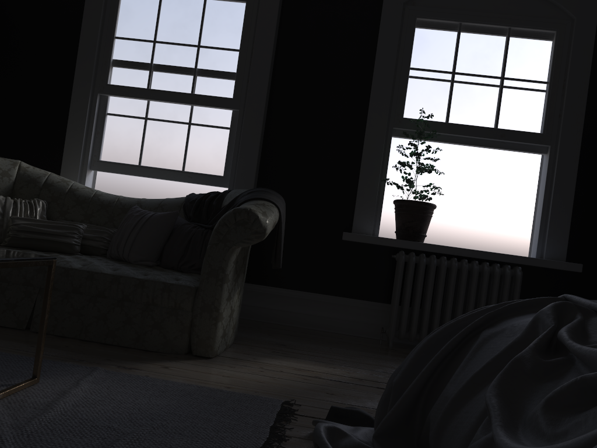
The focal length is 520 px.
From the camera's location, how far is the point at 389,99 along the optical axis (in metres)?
4.60

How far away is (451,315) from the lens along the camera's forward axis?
4.47 m

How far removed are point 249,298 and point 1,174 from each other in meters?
2.30

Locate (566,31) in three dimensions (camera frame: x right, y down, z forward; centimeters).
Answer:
(234, -177, 451)

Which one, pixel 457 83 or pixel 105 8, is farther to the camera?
pixel 105 8

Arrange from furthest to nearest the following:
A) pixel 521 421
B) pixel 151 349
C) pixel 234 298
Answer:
pixel 234 298
pixel 151 349
pixel 521 421

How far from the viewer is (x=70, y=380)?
2.37 metres

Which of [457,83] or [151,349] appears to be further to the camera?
[457,83]

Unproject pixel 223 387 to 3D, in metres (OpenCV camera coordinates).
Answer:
(-0.38, 0.77, 2.60)

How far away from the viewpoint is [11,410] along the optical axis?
194 cm

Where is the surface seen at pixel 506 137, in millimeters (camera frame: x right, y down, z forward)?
(1827, -844, 4530)

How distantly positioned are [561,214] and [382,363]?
212cm

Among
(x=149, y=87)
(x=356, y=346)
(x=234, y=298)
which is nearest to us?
(x=234, y=298)

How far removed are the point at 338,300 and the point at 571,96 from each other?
8.84 feet

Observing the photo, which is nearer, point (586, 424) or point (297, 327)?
point (586, 424)

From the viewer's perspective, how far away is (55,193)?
4266mm

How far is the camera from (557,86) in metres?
4.50

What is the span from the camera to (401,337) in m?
4.32

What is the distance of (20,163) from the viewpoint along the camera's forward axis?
14.2 ft

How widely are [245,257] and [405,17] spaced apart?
2.71 meters

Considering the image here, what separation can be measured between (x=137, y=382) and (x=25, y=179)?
2.58 meters

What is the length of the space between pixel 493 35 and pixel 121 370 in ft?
13.4

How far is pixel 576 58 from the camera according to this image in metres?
4.46
